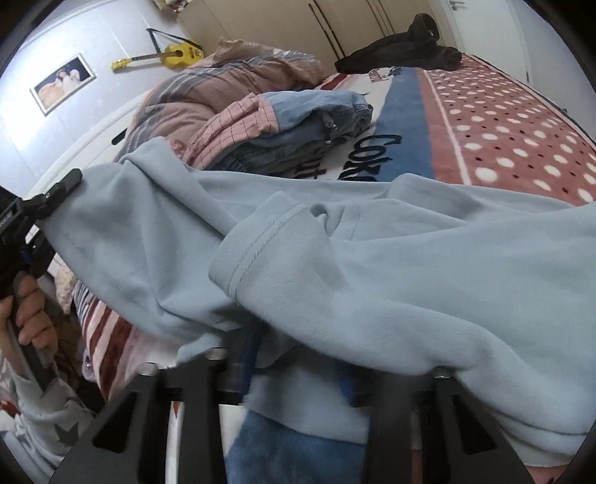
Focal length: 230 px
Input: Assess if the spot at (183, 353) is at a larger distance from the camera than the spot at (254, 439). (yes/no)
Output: Yes
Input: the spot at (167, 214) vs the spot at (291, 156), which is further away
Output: The spot at (291, 156)
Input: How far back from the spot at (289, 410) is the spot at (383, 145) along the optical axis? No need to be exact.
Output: Roughly 14 centimetres
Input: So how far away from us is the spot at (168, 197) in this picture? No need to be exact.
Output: Roughly 17 centimetres
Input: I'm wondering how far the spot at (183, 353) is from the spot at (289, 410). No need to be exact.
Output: Roughly 9 centimetres
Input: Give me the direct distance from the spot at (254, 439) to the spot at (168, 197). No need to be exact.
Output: Roughly 19 centimetres
